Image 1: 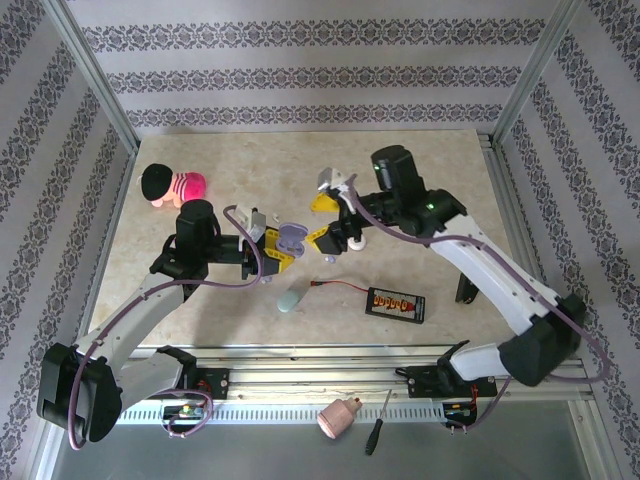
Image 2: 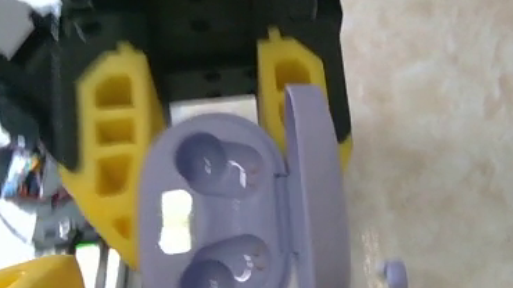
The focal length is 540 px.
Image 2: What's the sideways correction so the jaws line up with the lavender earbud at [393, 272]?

Right: 6.0 centimeters.

